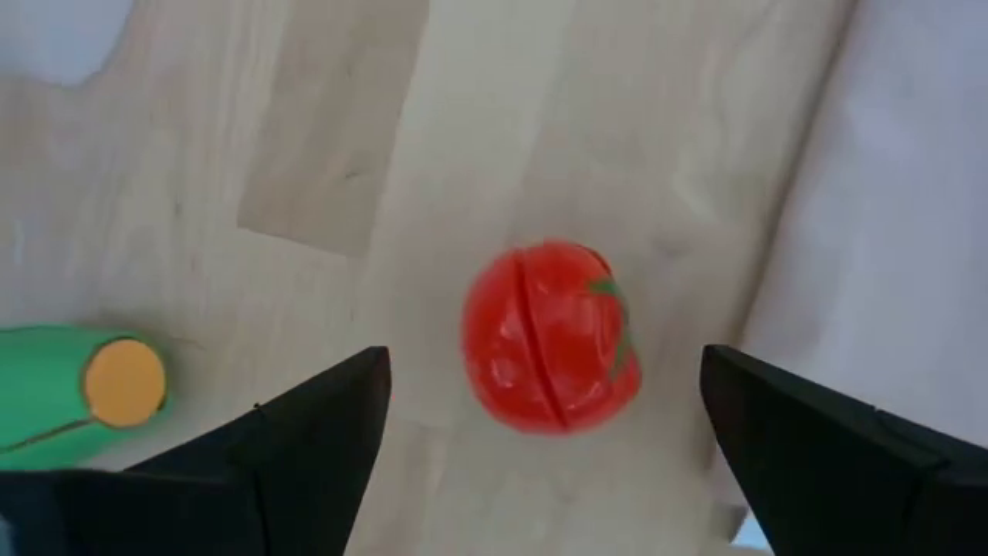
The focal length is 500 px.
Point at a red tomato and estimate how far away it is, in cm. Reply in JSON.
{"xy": [551, 355], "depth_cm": 12.2}
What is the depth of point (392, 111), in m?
0.171
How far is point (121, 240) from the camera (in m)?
0.179
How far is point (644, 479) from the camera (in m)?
0.174
